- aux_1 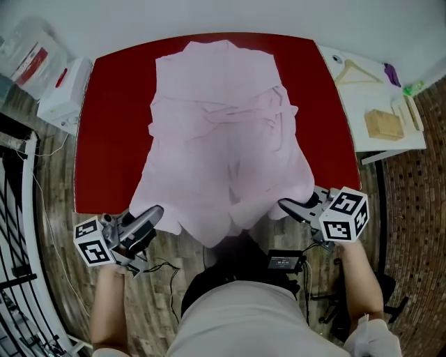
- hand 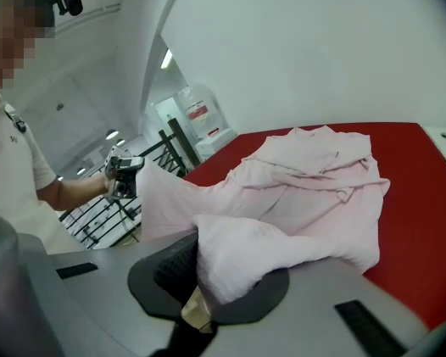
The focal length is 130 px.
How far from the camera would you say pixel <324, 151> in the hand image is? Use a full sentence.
Seen from the camera, pixel <324, 151> in the hand image lies at a depth of 38.0 cm.
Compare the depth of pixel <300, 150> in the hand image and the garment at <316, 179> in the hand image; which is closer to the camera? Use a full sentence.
Of the garment at <316, 179> in the hand image and pixel <300, 150> in the hand image, the one nearer the lens is the garment at <316, 179> in the hand image.
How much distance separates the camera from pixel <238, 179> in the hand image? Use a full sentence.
The distance from the camera to pixel <238, 179> in the hand image is 50.7 cm.
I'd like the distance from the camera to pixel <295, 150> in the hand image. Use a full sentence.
The range from the camera to pixel <295, 150> in the hand image is 49.6 cm.
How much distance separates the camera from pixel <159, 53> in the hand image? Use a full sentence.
The depth at pixel <159, 53> in the hand image is 113.6 cm.
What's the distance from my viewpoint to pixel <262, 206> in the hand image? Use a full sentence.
Pixel <262, 206> in the hand image has a depth from the camera of 36.0 cm.
